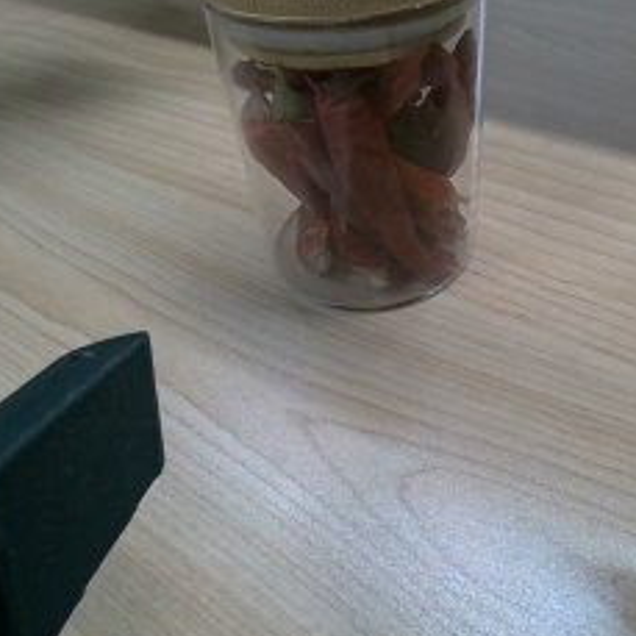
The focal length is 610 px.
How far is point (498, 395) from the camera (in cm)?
15.9
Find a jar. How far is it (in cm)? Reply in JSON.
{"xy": [348, 65], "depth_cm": 12.9}
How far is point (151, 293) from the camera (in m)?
0.19
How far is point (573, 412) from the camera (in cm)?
15.5
